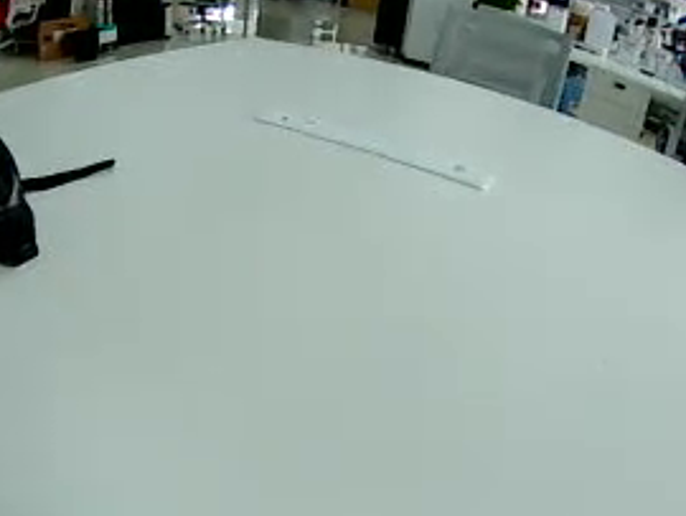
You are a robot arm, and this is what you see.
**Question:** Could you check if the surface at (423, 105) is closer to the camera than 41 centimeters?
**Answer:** no

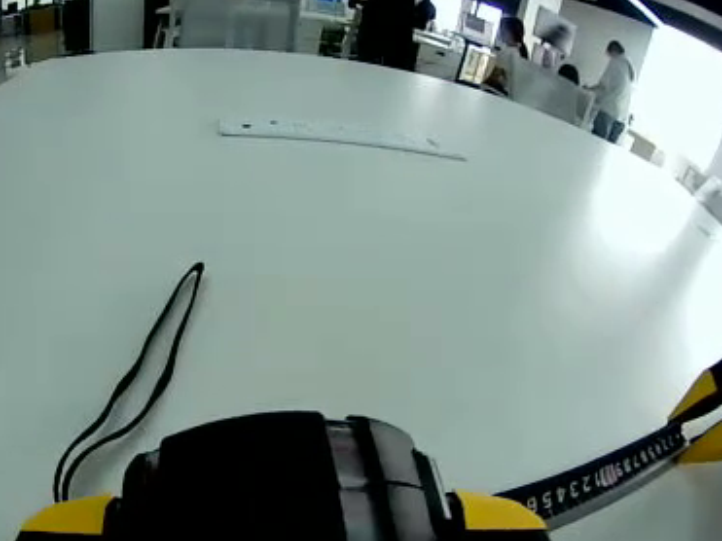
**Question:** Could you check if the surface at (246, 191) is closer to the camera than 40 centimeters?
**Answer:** yes

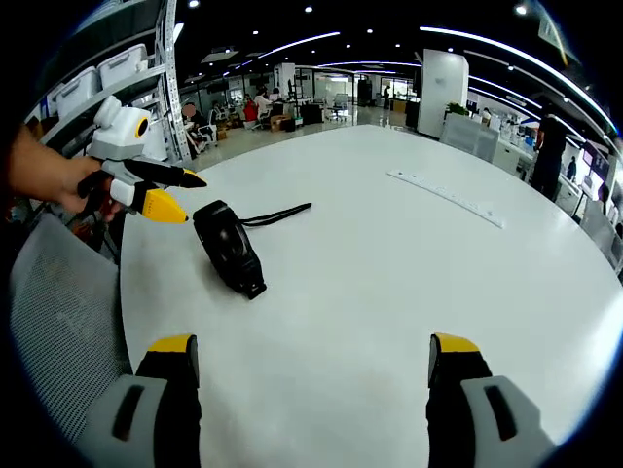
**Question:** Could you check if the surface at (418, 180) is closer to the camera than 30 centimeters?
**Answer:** no

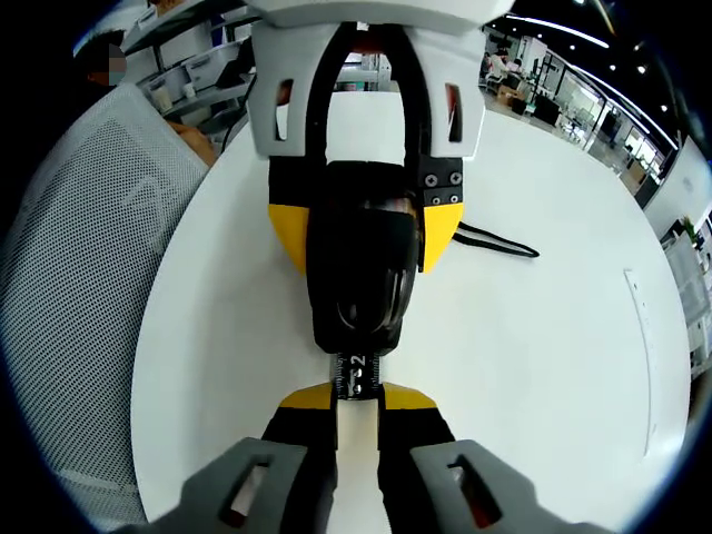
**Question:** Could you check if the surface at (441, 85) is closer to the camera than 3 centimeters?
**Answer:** no

